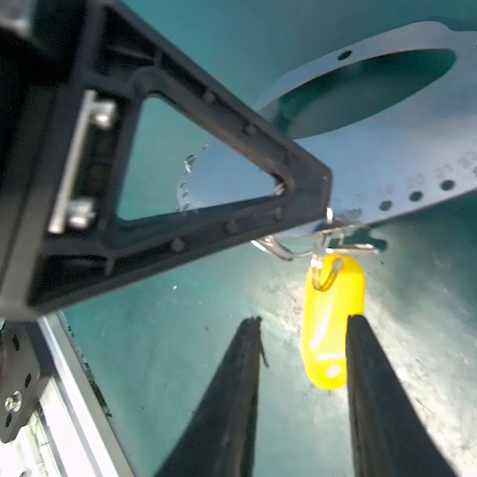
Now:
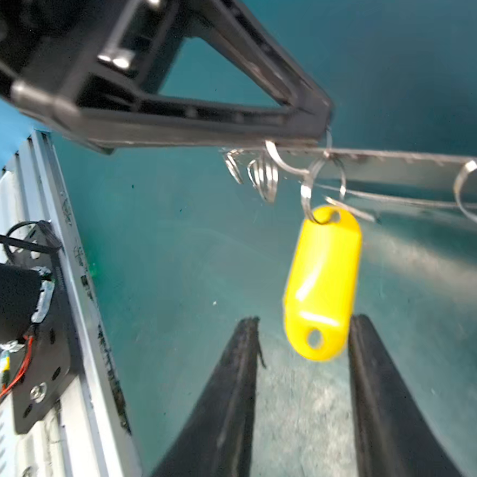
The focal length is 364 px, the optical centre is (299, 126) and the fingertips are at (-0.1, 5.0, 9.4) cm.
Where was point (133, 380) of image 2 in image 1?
[106, 374]
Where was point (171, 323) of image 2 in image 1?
[134, 313]
